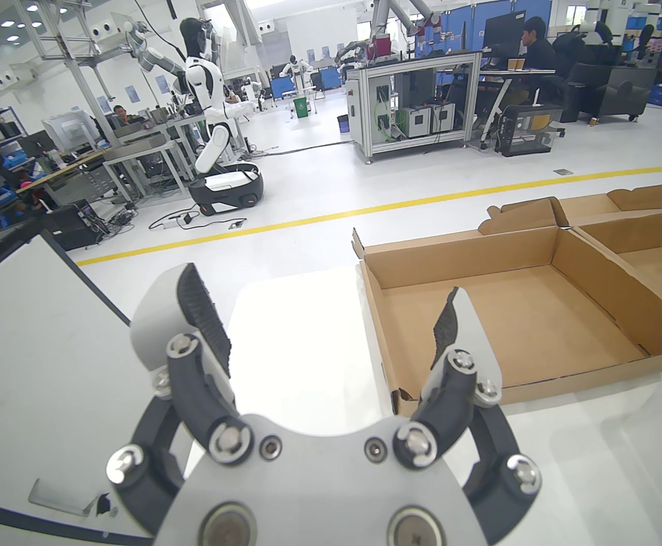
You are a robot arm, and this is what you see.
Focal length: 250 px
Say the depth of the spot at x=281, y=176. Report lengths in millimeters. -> The spot at x=281, y=176 sits about 3012mm away.
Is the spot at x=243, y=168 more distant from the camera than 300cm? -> nope
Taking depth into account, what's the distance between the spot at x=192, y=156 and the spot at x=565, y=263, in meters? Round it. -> Close to 3.80m.
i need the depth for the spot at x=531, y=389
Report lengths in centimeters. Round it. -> That's 23cm.
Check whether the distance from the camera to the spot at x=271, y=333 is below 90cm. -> yep
